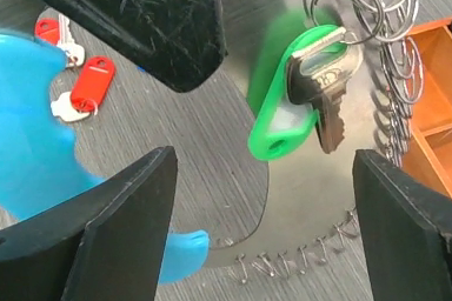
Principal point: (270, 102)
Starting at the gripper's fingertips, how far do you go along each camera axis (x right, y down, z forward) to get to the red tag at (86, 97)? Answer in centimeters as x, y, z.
-13.0, -2.2, 18.3

